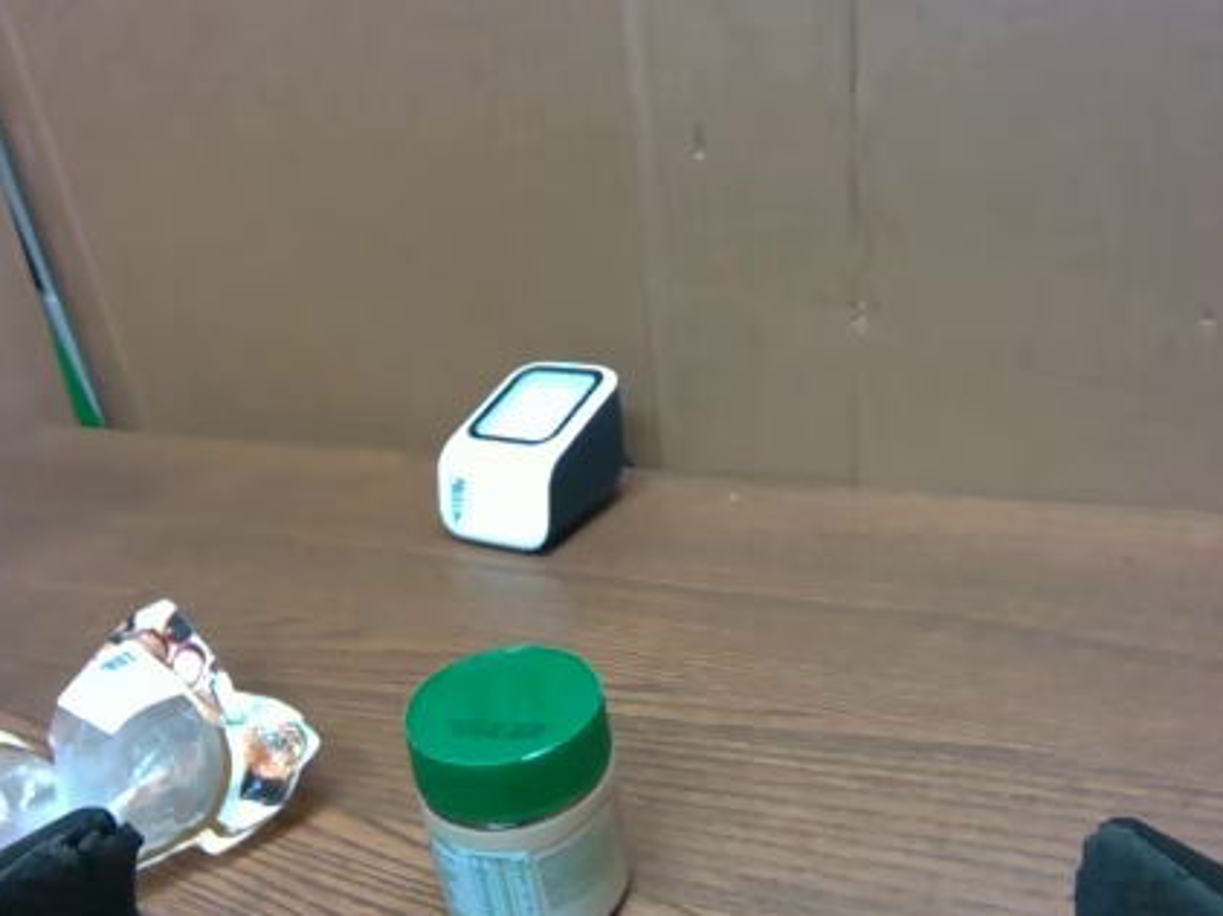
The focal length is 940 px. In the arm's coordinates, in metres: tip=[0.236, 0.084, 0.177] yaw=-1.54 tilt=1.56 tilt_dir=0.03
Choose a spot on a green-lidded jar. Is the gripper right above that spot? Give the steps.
Green-lidded jar: pixel (505, 714)
Where the gripper would land: below the image
Gap right in the image ≈ -0.051 m
Gap up in the image ≈ 0.179 m
Image right, in the arm's axes = (cos(yaw), sin(yaw)) = (cos(-1.54), sin(-1.54)) = (0.031, -1.000)
Image up, in the arm's axes = (-sin(yaw), cos(yaw)) = (1.000, 0.031)
Move = gap right × image right + gap up × image up = -0.051 × (0.031, -1.000) + 0.179 × (1.000, 0.031) = (0.177, 0.057) m
Goal = tip + move = (0.236, 0.084) + (0.177, 0.057) = (0.413, 0.141) m
Distance to move = √(0.177² + 0.057²) = 0.186 m
Lined up (within 0.02 m)? 0.186 ≥ 0.02, so no
